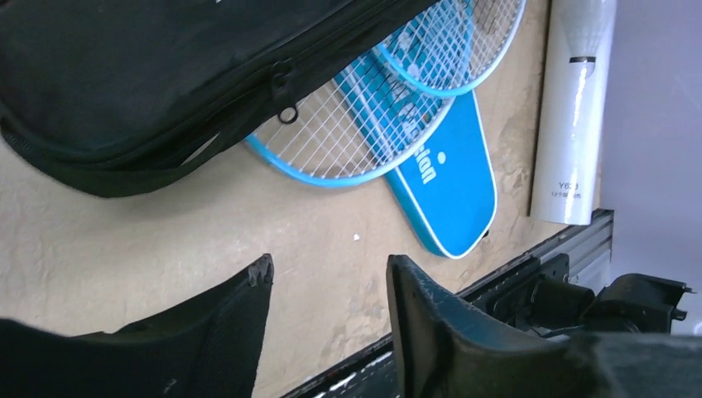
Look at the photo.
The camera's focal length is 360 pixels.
<question>Right or left: which way to slide the gripper toward the blue cover @ 442,182?
a) left b) right</question>
<answer>b</answer>
<question>What is the lateral distance, with direction, from the gripper tips to the black cover @ 135,76?
a) 0.09 m to the left b) 0.09 m to the right</question>
<answer>a</answer>
<question>Report the distance the blue cover @ 442,182 lies ahead of the fingertips along the gripper's heading.
a) 0.14 m b) 0.07 m</question>
<answer>a</answer>
<question>What forward distance along the approach axis separates the fingertips from the black cover @ 135,76?
a) 0.06 m b) 0.08 m</question>
<answer>a</answer>
